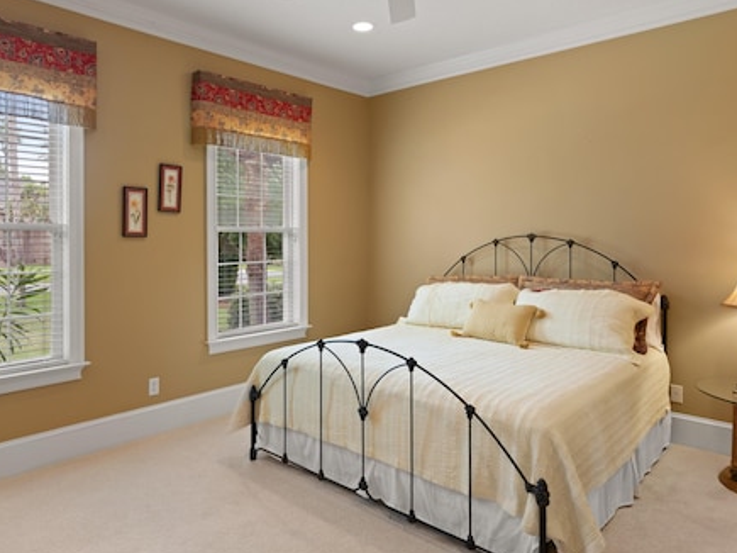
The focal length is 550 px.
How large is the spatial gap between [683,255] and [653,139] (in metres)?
0.82

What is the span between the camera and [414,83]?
511 cm

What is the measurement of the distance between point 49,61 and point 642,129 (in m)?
3.92

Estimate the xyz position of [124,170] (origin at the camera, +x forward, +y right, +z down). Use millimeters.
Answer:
(3629, -1660, -722)

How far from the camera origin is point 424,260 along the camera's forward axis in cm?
517

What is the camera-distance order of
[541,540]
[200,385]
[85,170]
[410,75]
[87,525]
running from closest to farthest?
[541,540] < [87,525] < [85,170] < [200,385] < [410,75]

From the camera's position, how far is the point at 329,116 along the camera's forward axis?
5097mm

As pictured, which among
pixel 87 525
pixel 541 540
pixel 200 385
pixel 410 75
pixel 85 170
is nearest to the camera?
pixel 541 540

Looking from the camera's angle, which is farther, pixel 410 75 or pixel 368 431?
pixel 410 75

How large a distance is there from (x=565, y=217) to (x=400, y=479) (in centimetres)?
251

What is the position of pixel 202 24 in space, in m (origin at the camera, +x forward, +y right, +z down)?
(3.89, -1.22, -1.85)

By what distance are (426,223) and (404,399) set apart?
2729 millimetres

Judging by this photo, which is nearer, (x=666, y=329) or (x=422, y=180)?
(x=666, y=329)

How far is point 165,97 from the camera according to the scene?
3829 millimetres

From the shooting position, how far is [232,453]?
357 centimetres

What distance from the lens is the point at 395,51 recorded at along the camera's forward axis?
15.0 ft

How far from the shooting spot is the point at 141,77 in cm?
368

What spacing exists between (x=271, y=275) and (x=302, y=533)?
2472 millimetres

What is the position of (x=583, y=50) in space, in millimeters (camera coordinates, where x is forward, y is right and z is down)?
(4092, 1610, -1702)

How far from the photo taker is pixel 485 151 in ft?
15.4

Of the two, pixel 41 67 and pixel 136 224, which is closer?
pixel 41 67

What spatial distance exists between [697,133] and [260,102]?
316cm

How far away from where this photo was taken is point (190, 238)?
4.06 metres
